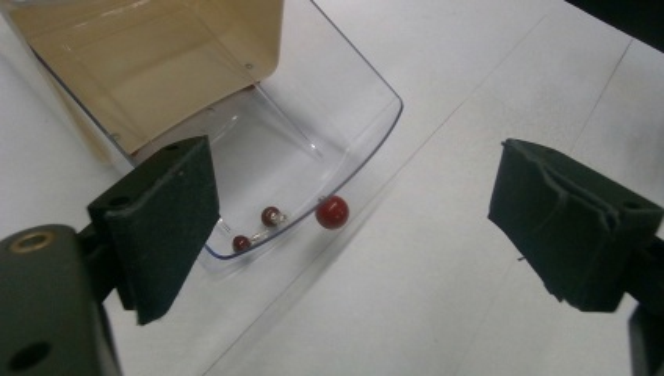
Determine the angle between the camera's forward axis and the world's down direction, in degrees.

32

